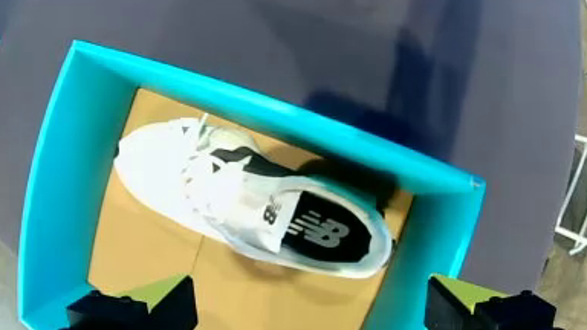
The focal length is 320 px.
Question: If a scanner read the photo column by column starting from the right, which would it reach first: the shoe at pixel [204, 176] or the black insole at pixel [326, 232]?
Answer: the black insole

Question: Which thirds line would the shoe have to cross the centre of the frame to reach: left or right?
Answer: right

